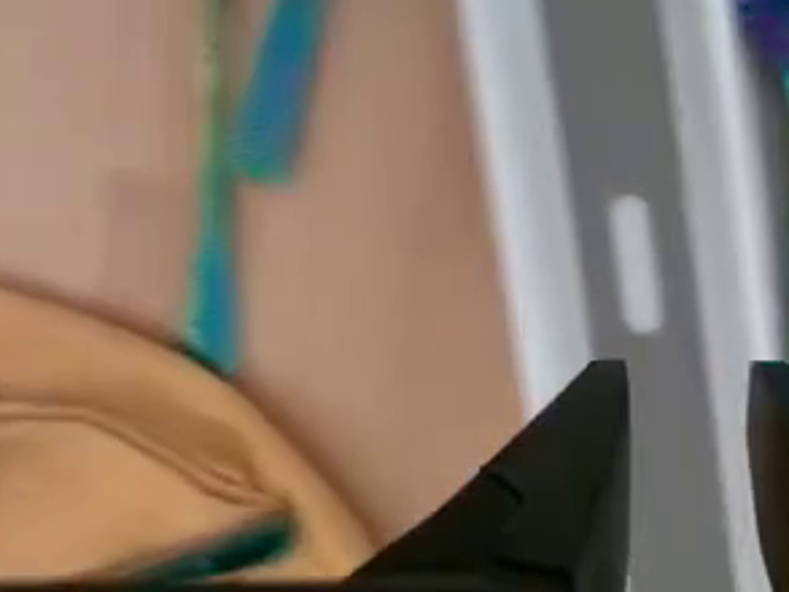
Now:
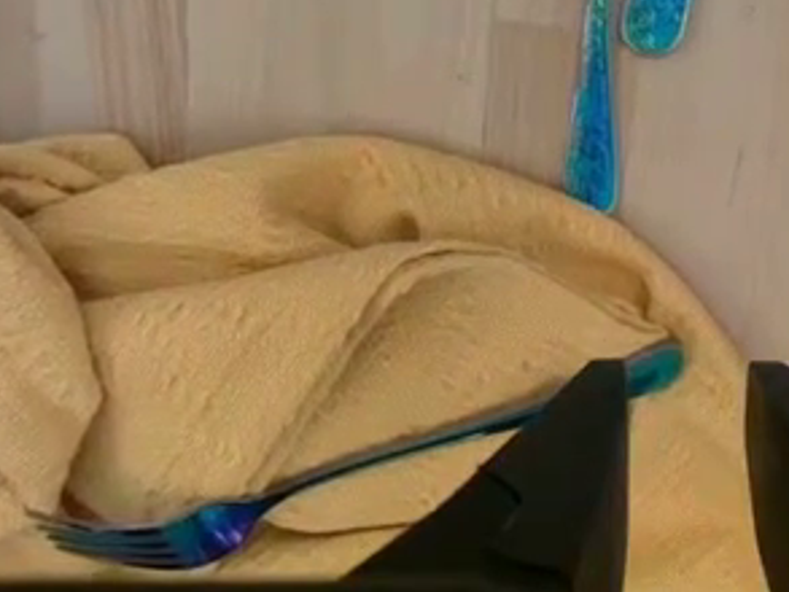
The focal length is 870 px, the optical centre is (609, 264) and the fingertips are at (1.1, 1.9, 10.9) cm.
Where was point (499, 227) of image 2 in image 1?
[90, 388]
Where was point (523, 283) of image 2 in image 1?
[100, 451]
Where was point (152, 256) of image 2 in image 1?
out of view
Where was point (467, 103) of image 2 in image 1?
[82, 252]
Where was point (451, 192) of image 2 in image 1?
[39, 349]
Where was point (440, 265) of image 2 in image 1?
out of view
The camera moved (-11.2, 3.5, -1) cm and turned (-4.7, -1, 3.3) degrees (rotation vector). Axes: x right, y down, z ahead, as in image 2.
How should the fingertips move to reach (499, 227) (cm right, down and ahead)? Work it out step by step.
Same point in image 1: (90, 388)
Lens distortion: small
Without the rotation = (90, 388) rotated by (4.7, 1, -3.3) degrees = (121, 344)
Parallax in x = 121 - 499 = -378 px
Pixels from centre = 121 - 609 = -488 px
Depth = (focal length · move right - pixels from centre · move ahead) / parallax = (870 · (-11.2) - (-488) · (-1)) / (-378) = (-9744 - 488) / (-378) = -10232 / (-378) = 27.1 cm
Right of the camera = (x - centre x) · depth / focal length = (499 - 609) · 27.1 / 870 = -3.4 cm
Down from the camera = (y - centre y) · depth / focal length = (227 - 264) · 27.1 / 870 = -1.2 cm
Offset = (right, down, depth) - fingertips = (-3.4, -1.2, 27.1) - (1.1, 1.9, 10.9) = (-4.5, -3.1, 16.2) cm
Between the fingers? no
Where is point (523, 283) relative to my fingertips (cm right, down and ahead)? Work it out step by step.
Same point in image 1: (100, 451)
Lens distortion: small
Without the rotation = (100, 451) rotated by (4.7, 1, -3.3) degrees = (137, 404)
Parallax in x = 137 - 523 = -386 px
Pixels from centre = 137 - 609 = -472 px
Depth = (focal length · move right - pixels from centre · move ahead) / parallax = (870 · (-11.2) - (-472) · (-1)) / (-386) = (-9744 - 472) / (-386) = -10216 / (-386) = 26.5 cm
Right of the camera = (x - centre x) · depth / focal length = (523 - 609) · 26.5 / 870 = -2.6 cm
Down from the camera = (y - centre y) · depth / focal length = (283 - 264) · 26.5 / 870 = 0.6 cm
Offset = (right, down, depth) - fingertips = (-2.6, 0.6, 26.5) - (1.1, 1.9, 10.9) = (-3.7, -1.3, 15.6) cm
Between the fingers? no
